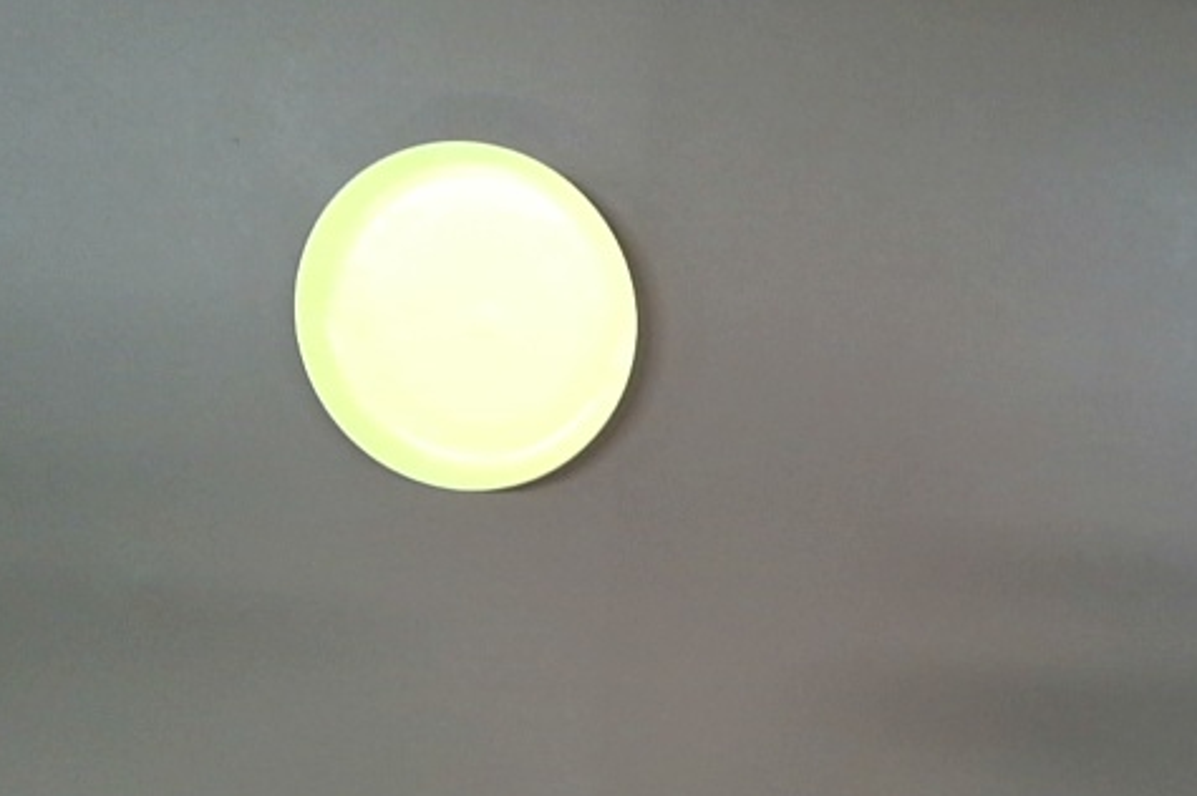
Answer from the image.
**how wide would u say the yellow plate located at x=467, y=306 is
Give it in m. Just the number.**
0.19

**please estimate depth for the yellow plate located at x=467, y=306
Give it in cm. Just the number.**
54

